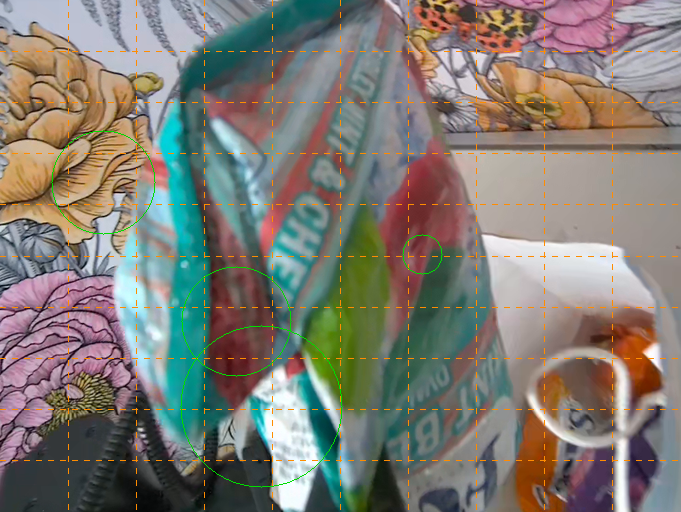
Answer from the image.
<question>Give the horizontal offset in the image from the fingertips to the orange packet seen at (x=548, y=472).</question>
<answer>Right 0.154 m</answer>
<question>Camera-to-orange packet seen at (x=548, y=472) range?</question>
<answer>About 0.356 m</answer>
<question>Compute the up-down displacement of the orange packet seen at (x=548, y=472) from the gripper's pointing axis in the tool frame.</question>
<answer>Down 0.251 m</answer>
